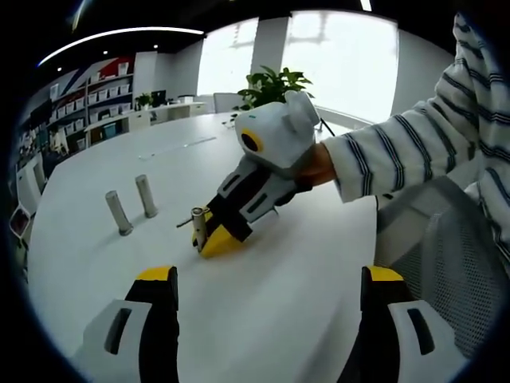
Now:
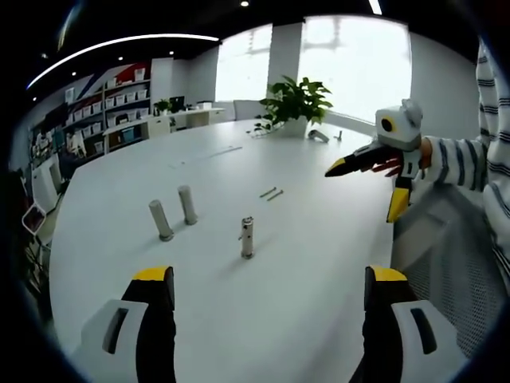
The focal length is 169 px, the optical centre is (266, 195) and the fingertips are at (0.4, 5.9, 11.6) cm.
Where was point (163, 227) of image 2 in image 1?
[121, 220]
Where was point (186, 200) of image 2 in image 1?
[144, 191]
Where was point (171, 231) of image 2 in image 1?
[130, 225]
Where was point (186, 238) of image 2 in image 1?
[143, 232]
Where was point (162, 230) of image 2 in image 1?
[121, 224]
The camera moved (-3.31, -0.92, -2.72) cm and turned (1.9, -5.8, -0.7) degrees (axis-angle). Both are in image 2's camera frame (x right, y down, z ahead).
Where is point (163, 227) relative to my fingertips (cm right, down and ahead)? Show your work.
In image 1: (121, 220)
Lens distortion: too large to triangulate
Depth ≈ 21.6 cm
Right of the camera ≈ -15.4 cm
Down from the camera ≈ 4.9 cm
Offset = (right, down, depth) - fingertips = (-15.4, 4.9, 21.6) - (0.4, 5.9, 11.6) = (-15.8, -1.0, 10.0) cm
Between the fingers? no
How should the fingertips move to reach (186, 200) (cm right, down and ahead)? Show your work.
In image 1: (144, 191)
Lens distortion: too large to triangulate
Depth ≈ 24.1 cm
Right of the camera ≈ -12.4 cm
Down from the camera ≈ 0.9 cm
Offset = (right, down, depth) - fingertips = (-12.4, 0.9, 24.1) - (0.4, 5.9, 11.6) = (-12.8, -5.0, 12.5) cm
Between the fingers? no
